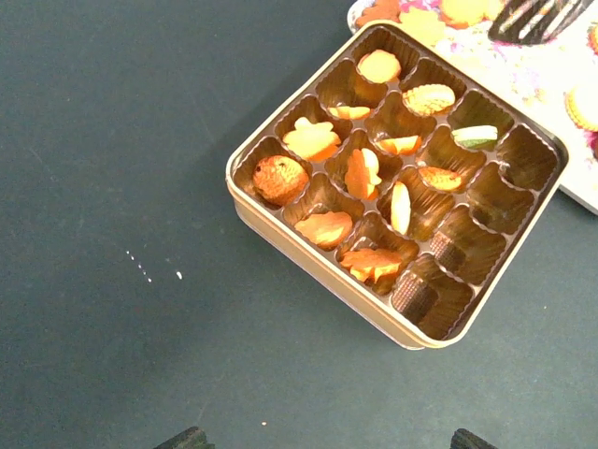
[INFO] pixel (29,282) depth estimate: 0.293 m
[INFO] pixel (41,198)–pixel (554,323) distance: 0.391 m
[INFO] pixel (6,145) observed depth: 0.326 m
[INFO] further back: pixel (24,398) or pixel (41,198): Pixel (41,198)
